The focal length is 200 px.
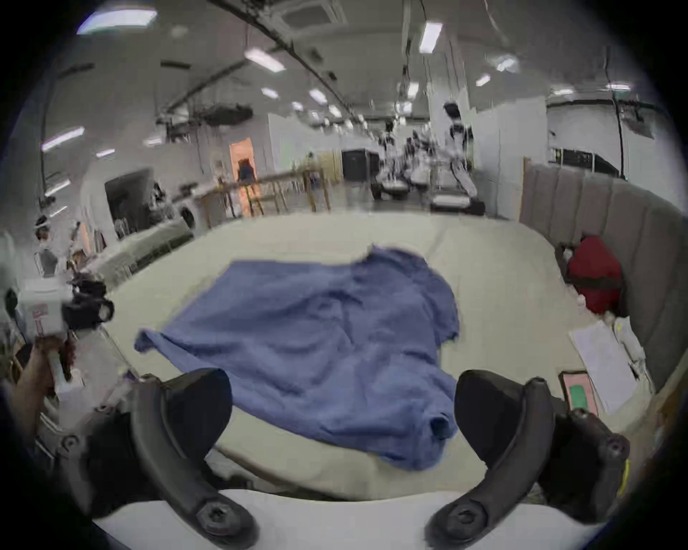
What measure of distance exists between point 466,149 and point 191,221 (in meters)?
3.71

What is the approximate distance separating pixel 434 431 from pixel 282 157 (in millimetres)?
8108

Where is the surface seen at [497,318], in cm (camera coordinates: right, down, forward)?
(30.1, 8.4, 31.9)

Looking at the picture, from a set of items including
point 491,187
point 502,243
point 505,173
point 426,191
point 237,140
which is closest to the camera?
point 502,243

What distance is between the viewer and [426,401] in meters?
0.20

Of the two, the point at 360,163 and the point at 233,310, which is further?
the point at 360,163

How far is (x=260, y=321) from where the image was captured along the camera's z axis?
0.37 metres

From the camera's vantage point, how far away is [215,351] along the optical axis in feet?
1.00

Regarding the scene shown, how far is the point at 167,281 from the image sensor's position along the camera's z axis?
591 millimetres

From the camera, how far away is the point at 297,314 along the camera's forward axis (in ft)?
1.25

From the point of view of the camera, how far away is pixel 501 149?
2.02 metres

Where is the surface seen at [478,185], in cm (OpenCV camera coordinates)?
(242.1, -162.1, 292.9)

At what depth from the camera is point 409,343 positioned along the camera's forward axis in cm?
29.5

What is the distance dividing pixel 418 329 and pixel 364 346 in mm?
94

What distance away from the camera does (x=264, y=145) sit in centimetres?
587.7

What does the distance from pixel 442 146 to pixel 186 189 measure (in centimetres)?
798.2

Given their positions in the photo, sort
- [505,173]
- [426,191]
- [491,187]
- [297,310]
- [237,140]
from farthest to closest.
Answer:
[237,140]
[426,191]
[491,187]
[505,173]
[297,310]

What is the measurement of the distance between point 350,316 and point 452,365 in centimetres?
19.3

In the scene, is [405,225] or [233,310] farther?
[405,225]

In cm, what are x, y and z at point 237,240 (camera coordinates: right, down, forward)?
(-53.7, -17.7, 92.3)

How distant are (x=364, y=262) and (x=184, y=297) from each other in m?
0.54

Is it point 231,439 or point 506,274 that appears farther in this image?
point 506,274

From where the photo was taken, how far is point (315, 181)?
6.76 m
